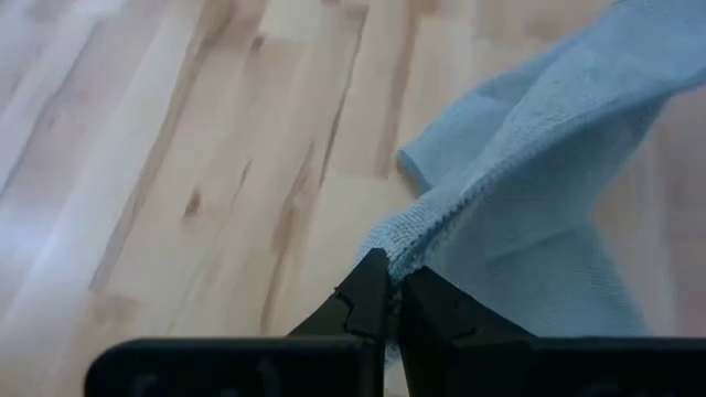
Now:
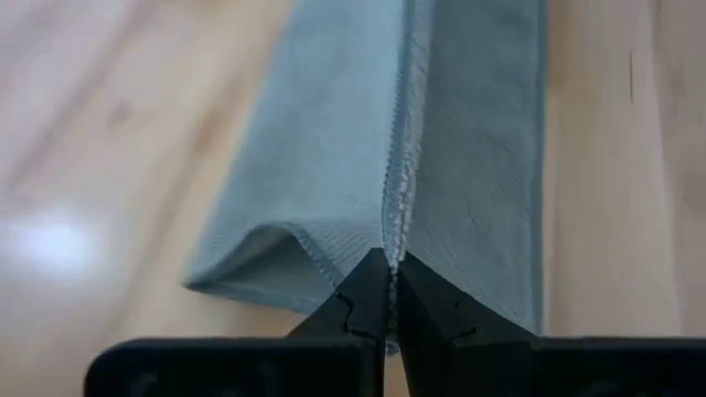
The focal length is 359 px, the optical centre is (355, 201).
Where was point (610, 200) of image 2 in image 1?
[636, 297]
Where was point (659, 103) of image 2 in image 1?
[670, 207]
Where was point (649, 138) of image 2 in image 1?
[663, 241]
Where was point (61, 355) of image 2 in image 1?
out of view
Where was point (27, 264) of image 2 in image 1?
hidden
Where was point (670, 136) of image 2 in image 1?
[678, 239]
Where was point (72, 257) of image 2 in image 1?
hidden
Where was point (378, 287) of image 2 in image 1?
on the gripper
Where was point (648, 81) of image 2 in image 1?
[661, 185]
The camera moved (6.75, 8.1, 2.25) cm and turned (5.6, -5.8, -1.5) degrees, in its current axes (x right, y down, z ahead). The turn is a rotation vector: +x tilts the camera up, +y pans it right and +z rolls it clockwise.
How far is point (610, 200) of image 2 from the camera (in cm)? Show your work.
Same point in image 1: (636, 297)
Lens distortion: small
Without the rotation = (636, 297) rotated by (-5.6, 5.8, 1.5) degrees = (708, 356)
Parallax in y = 356 - 200 = 156 px
Pixels from centre = 356 - 201 = 155 px
Depth = (focal length * move down - pixels from centre * move ahead) / parallax = (359 * 8.1 - 155 * 2.25) / 156 = (2907.9 - 348.75) / 156 = 2559.15 / 156 = 16.4 cm
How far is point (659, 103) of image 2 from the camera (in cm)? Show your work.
Same point in image 1: (670, 207)
Lens distortion: small
Without the rotation = (670, 207) rotated by (-5.6, 5.8, 1.5) degrees = (743, 254)
Parallax in y = 254 - 103 = 151 px
Pixels from centre = 254 - 201 = 53 px
Depth = (focal length * move down - pixels from centre * move ahead) / parallax = (359 * 8.1 - 53 * 2.25) / 151 = (2907.9 - 119.25) / 151 = 2788.65 / 151 = 18.5 cm
